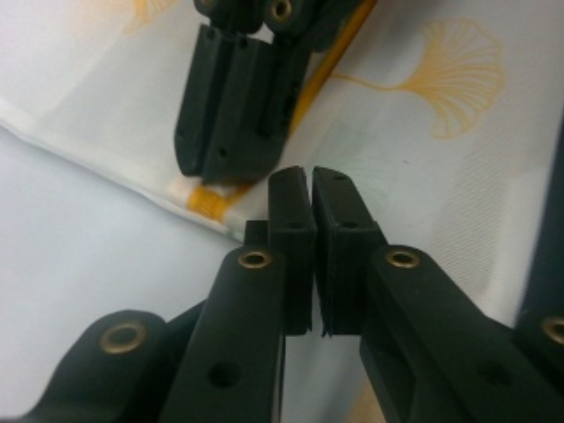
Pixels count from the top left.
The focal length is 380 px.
distance camera to the point at <9, 333>	4 inches.
3D dist the point at <490, 173> to the point at <55, 159>	6 inches.
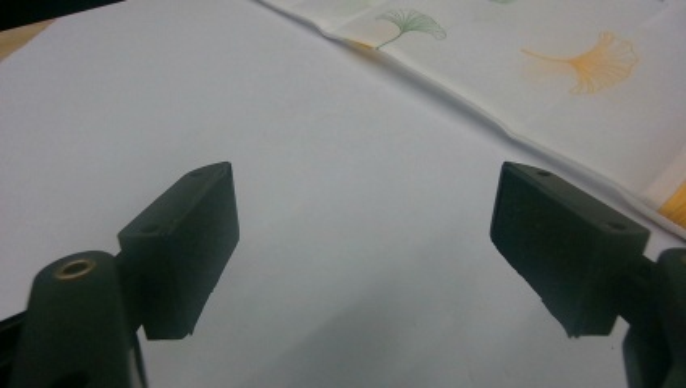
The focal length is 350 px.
distance camera to the point at <487, 366>	5 inches.
3D dist the point at <434, 105> to the point at <487, 366>	6 inches.
